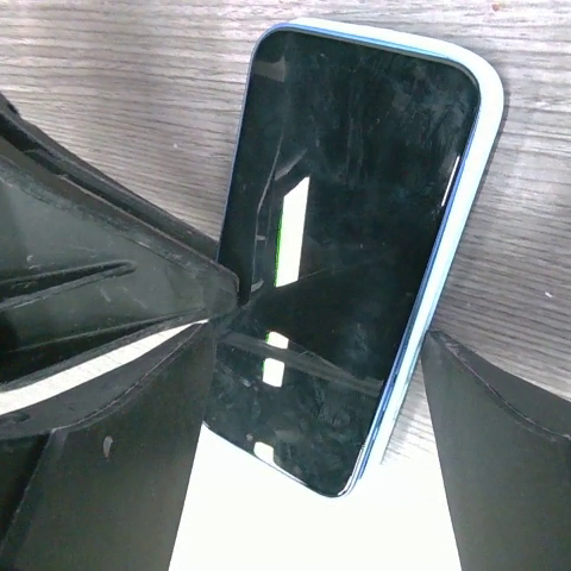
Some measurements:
Q1. To grab the phone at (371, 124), do I steer left or right?
A1. right

